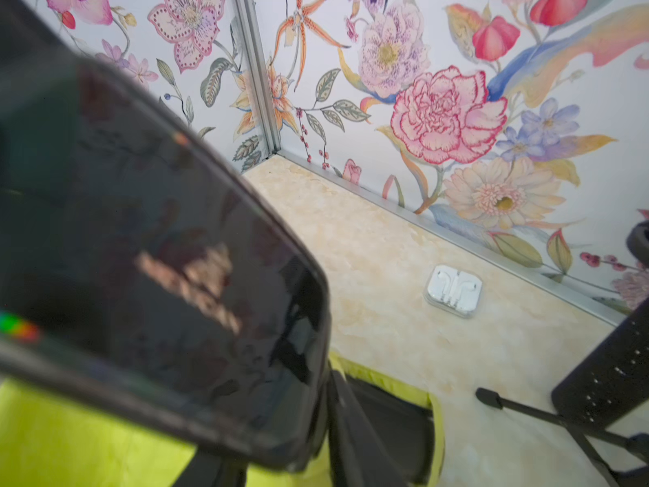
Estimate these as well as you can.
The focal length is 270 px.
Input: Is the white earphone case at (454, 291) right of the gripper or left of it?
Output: Right
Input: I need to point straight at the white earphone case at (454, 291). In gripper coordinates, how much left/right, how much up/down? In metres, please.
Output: Right: 0.213 metres / down: 0.134 metres
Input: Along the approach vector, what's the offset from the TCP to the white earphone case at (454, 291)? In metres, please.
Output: 0.227 metres
